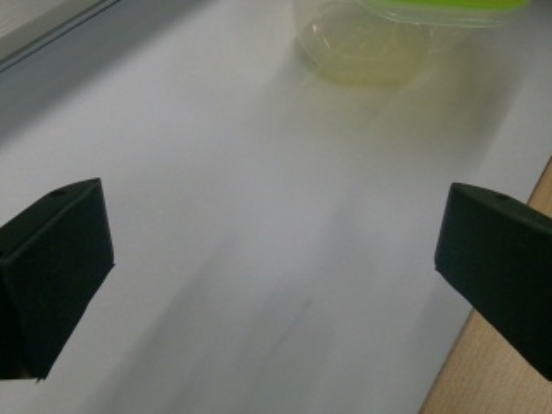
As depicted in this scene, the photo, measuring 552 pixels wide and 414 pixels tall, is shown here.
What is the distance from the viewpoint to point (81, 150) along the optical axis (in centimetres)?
16.1

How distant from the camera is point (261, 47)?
0.203m

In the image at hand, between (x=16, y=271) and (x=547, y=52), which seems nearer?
(x=16, y=271)

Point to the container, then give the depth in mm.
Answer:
(375,43), 208 mm

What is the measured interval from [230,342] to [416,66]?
0.166m

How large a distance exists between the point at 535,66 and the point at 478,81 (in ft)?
0.115

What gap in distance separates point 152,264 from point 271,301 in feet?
0.150

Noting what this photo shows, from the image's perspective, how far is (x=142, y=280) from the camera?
132 millimetres

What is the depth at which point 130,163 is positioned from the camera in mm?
158

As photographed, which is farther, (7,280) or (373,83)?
(373,83)

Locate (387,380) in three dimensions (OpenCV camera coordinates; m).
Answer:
(0.035, 0.054, 0.120)

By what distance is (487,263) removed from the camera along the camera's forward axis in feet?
0.261

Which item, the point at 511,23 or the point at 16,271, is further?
the point at 511,23

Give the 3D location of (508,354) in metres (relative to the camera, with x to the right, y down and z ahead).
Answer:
(0.083, 0.053, 0.140)

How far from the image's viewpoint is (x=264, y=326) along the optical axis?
126mm

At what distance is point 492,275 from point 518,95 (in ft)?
0.498

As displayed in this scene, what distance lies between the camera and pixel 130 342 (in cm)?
12.0

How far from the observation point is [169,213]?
147 mm
